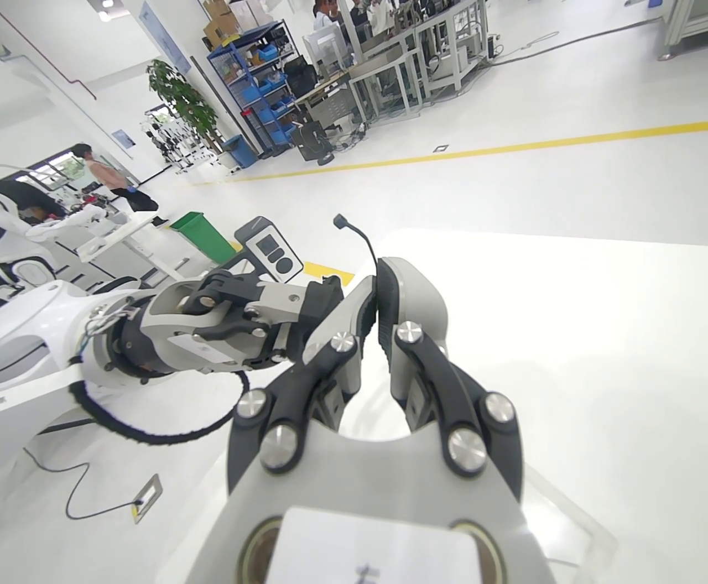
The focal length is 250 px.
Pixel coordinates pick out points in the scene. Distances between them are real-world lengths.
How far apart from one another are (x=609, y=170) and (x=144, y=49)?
290.46 inches

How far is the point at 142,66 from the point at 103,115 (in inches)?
46.82

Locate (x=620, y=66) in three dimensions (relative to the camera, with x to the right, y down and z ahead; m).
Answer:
(2.128, -1.793, 2.131)

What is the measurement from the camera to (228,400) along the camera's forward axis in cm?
130.3

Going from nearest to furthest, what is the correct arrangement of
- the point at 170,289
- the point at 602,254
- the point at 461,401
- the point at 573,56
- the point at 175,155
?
the point at 461,401, the point at 170,289, the point at 602,254, the point at 573,56, the point at 175,155

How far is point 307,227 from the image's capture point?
2286 millimetres

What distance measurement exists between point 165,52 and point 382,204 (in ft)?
16.322

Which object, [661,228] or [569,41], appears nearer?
[661,228]

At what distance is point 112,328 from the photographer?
0.164 meters

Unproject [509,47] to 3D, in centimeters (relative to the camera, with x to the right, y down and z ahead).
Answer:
(192.8, -324.0, 354.2)

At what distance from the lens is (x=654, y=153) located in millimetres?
1340

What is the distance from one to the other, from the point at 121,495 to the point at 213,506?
1514 mm

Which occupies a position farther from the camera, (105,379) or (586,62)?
(586,62)

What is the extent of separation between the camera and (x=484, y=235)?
0.435m

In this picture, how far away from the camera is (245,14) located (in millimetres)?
3750

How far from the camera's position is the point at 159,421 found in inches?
54.08

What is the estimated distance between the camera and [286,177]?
3625 mm

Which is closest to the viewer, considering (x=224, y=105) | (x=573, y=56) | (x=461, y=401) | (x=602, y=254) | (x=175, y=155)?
(x=461, y=401)

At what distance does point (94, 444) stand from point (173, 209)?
3.970 m

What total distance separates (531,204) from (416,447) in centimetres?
169.3

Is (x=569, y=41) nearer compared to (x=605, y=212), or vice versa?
(x=605, y=212)

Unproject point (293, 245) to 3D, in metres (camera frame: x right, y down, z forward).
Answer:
(-0.710, -0.242, 2.139)

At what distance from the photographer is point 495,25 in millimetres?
4201
